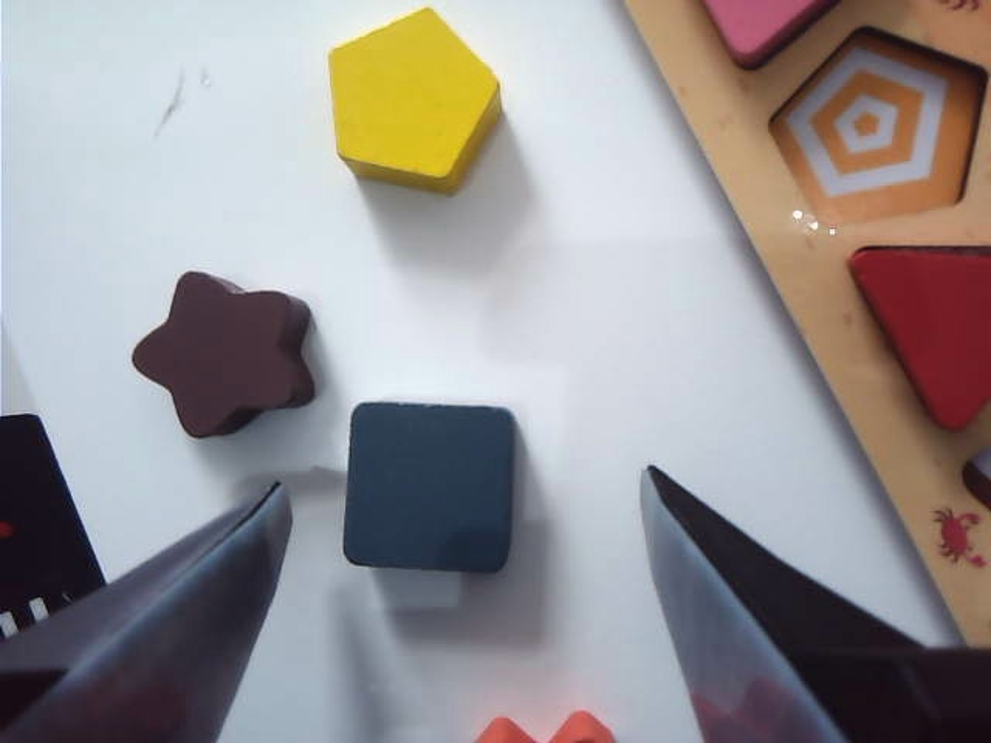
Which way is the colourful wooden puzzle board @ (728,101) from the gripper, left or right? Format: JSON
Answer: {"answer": "right"}
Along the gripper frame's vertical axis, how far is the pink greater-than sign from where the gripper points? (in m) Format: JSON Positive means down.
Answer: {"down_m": -0.068}
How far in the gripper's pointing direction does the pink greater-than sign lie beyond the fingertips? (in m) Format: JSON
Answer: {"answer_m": 0.079}
